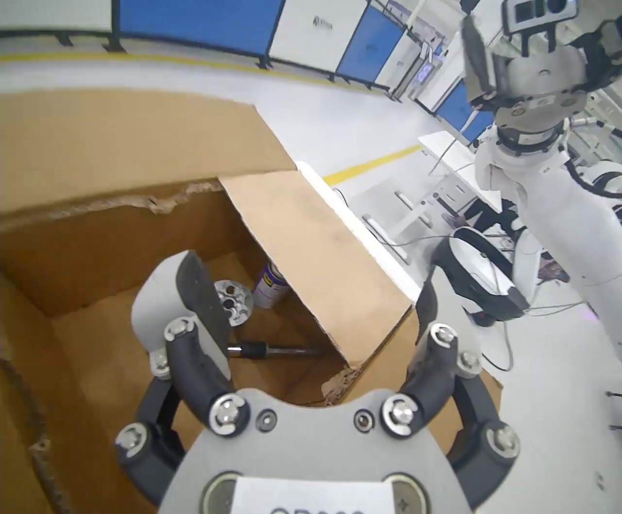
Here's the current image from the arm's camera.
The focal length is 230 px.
Input: How far away from the viewer does the purple-labelled can @ (269, 284) sit? Give it in centimetres.
Output: 29.7
Input: Judging by depth only, is the dark rod @ (276, 349) nearer to the viewer than pixel (404, 63)?
Output: yes
Input: What's the straight distance from pixel (404, 63) over to the dark rod @ (276, 349)? Give it in centimetres.
Output: 548.3
Input: Of the two, pixel (334, 237) and pixel (400, 50), which is closest to the camera?
Output: pixel (334, 237)
Input: Which is the far one, pixel (417, 209) or pixel (328, 66)?
Output: pixel (328, 66)
Input: From where this photo was taken, how far away is pixel (70, 302)? Give it in centimetres.
Output: 22.9
Input: Give the 3D distance separating pixel (319, 236) and the purple-labelled can @ (269, 284). Give it in centimetres.
Output: 9.0
Input: What distance is pixel (319, 236) from the camera at? Give it in centimetres.
Output: 27.1
